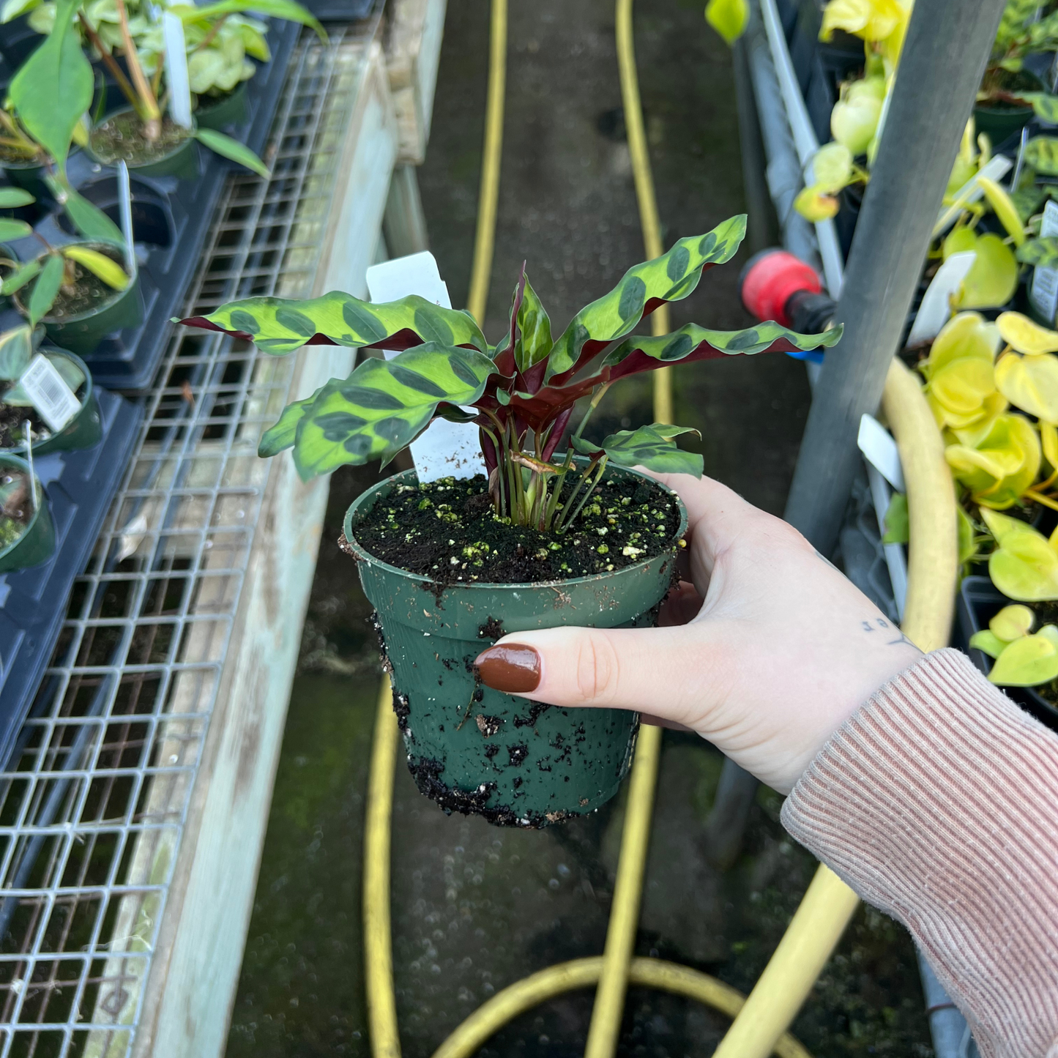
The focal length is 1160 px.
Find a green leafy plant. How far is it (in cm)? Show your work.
Pixel: (499, 380)
Edges: (187, 322), (838, 337)
Apparent span = √((838 - 187)² + (337 - 322)²) = 651 px
True span ≈ 18.6 cm
Depth = focal length × true span / apparent span = 1160 × 18.6 / 651 = 33.1 cm
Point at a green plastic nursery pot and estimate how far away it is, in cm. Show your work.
Pixel: (490, 722)
Edges: (375, 487), (585, 810)
Apparent span = √((585 - 375)² + (810 - 487)²) = 385 px
True span ≈ 12.3 cm
Depth = focal length × true span / apparent span = 1160 × 12.3 / 385 = 37.1 cm
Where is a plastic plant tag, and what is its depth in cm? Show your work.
Pixel: (441, 433)
Edges: (401, 257), (454, 475)
Apparent span = √((454 - 401)² + (475 - 257)²) = 224 px
True span ≈ 7.6 cm
Depth = focal length × true span / apparent span = 1160 × 7.6 / 224 = 39.4 cm
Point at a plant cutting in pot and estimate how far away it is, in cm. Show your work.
Pixel: (507, 513)
Edges: (501, 820), (523, 270)
Apparent span = √((523 - 501)² + (820 - 270)²) = 550 px
True span ≈ 16.6 cm
Depth = focal length × true span / apparent span = 1160 × 16.6 / 550 = 35.0 cm
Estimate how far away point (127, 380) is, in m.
0.541
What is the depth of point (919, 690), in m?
0.348
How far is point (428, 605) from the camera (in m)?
0.343
